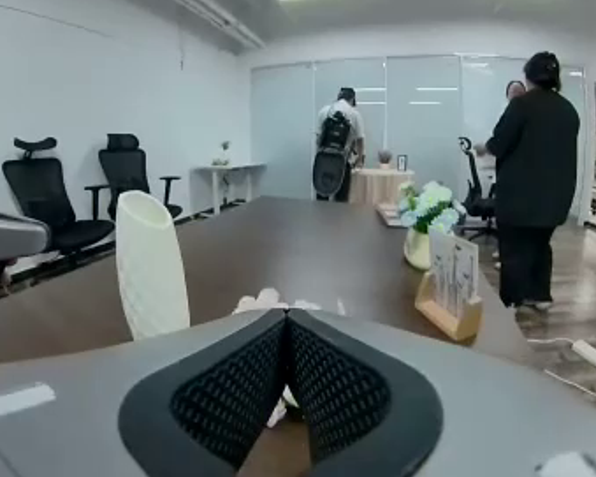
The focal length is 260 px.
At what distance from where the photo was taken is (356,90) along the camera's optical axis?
3.32 m

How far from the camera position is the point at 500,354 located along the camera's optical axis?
30.6 cm

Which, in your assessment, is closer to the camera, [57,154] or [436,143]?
[57,154]

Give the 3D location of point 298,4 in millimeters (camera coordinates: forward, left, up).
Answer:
(3120, -32, 3609)

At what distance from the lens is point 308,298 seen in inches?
18.40

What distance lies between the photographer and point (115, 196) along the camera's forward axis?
1.95 m

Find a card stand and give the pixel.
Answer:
(450,287)

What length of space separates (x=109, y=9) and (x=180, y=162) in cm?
188.5

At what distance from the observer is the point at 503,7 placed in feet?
7.45

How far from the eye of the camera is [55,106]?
1505mm

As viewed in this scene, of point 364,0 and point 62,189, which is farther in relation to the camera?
point 364,0

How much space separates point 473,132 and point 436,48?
127.8 cm

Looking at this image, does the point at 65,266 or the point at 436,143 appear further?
the point at 436,143

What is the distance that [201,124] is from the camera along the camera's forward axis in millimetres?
3167

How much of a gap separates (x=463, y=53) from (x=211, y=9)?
11.003 feet

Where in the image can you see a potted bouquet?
[433,219]

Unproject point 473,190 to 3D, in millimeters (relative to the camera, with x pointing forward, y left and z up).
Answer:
(2531, -1882, 429)

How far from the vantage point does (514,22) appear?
2298 millimetres

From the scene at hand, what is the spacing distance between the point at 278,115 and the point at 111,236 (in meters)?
2.90
